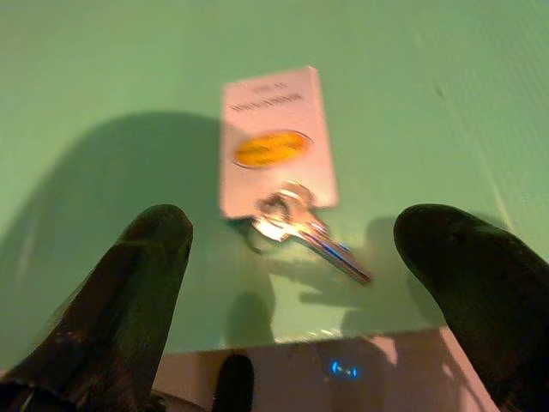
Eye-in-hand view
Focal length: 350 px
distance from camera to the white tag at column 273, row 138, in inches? around 6.2 in
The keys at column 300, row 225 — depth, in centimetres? around 13.3 cm
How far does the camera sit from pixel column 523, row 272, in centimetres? around 6.4 cm
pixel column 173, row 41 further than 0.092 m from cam yes
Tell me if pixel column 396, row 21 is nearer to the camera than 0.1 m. no
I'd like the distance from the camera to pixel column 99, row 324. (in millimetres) around 58 mm
